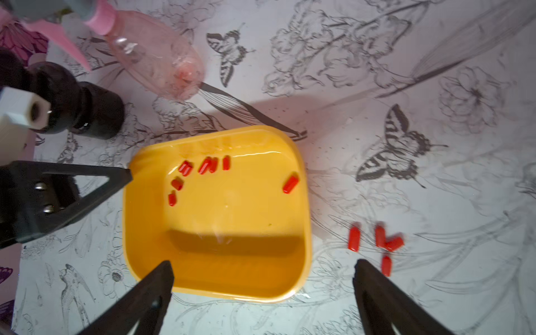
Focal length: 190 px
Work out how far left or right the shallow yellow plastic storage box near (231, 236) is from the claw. 4.7 cm to the left
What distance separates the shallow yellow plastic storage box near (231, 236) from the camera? roughly 26.7 cm
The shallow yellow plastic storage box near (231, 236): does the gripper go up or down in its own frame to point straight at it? down
